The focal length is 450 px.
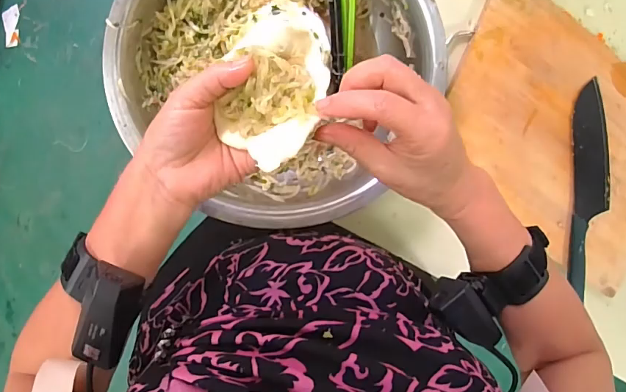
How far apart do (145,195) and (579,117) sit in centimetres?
51.1

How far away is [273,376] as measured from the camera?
0.655ft

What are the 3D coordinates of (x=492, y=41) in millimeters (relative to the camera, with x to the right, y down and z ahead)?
(216, -177, 481)

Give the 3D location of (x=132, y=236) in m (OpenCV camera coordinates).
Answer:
(-0.120, 0.027, 0.284)

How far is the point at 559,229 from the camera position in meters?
0.528

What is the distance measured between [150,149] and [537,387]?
0.306m

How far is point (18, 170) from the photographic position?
3.905ft

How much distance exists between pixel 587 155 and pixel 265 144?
1.492 feet

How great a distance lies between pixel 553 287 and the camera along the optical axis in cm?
30.2

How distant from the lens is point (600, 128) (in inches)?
19.80

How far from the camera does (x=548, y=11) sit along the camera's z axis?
48.0 centimetres

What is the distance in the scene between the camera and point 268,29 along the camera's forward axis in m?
0.287

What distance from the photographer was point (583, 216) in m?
0.516

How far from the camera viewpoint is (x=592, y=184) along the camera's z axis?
51.4 centimetres

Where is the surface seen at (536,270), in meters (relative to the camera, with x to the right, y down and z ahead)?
(0.169, 0.053, 0.305)
